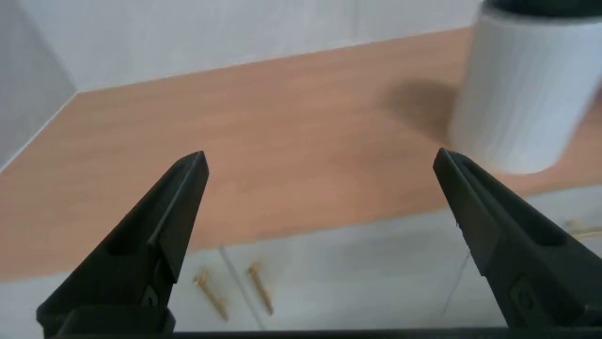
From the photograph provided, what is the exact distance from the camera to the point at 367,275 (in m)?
0.542

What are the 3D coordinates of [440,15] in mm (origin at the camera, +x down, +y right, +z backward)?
(-435, 390, -831)

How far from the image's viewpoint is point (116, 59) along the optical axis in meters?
0.801

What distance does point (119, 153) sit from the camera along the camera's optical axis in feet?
1.942

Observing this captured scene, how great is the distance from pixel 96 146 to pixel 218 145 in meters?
0.270

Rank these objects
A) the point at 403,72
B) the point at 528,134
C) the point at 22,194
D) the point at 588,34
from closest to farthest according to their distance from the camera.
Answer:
the point at 588,34
the point at 528,134
the point at 22,194
the point at 403,72

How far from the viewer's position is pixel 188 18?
75.7cm

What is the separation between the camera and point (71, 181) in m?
0.544

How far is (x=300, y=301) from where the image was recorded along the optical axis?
590 mm

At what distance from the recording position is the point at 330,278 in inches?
20.88

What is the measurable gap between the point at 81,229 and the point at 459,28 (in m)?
1.013

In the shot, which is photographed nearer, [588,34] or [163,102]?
[588,34]

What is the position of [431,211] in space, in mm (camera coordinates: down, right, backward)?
(50, 176, -405)

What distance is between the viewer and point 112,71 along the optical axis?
0.820 meters

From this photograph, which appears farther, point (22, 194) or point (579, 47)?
point (22, 194)

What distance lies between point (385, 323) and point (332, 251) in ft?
1.380

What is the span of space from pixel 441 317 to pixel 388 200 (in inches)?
22.08

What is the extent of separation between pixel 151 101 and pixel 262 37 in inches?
12.98

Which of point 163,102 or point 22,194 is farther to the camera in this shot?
point 163,102

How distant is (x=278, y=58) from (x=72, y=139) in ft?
1.747

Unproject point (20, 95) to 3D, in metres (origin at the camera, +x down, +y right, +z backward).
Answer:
(-0.171, -0.612, -0.664)

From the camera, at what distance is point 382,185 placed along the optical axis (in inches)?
17.63

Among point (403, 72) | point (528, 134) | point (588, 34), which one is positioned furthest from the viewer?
point (403, 72)
